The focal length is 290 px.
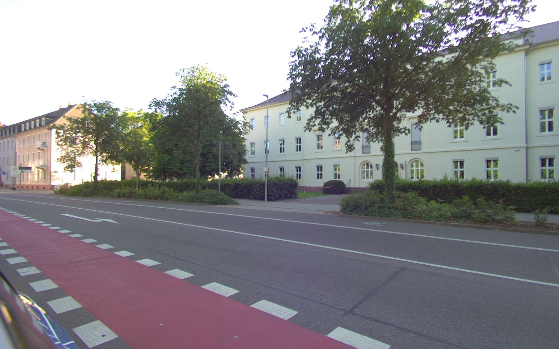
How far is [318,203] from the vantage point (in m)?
22.2

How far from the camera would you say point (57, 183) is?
52.4 meters

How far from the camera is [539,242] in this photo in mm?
7302

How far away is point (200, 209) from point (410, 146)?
24474 millimetres

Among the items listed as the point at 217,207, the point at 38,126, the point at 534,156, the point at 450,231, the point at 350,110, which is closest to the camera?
the point at 450,231

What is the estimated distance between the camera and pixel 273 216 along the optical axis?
1327cm

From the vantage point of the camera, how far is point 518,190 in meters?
14.2

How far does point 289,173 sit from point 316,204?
21054 millimetres

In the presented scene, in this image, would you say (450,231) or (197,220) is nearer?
(450,231)

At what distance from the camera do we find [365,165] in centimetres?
3508

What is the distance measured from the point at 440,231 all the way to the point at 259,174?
3779 centimetres

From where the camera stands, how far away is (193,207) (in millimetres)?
18567

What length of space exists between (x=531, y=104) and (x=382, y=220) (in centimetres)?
2375

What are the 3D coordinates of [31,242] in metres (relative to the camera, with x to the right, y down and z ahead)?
(-5.81, 1.60, 6.92)

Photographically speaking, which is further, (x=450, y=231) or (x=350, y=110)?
(x=350, y=110)

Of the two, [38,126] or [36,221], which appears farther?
[38,126]

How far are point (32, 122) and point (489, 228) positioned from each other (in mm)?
91478

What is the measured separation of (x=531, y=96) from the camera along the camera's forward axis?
25296 mm

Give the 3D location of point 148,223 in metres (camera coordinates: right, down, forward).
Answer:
(-4.37, 1.69, 10.06)

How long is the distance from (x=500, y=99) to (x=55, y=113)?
81319 mm

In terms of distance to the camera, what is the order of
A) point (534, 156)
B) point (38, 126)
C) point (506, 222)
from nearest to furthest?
point (506, 222) < point (534, 156) < point (38, 126)

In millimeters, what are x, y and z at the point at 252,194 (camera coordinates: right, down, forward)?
(-1999, 1748, 25233)

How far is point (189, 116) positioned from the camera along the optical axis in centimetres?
2263
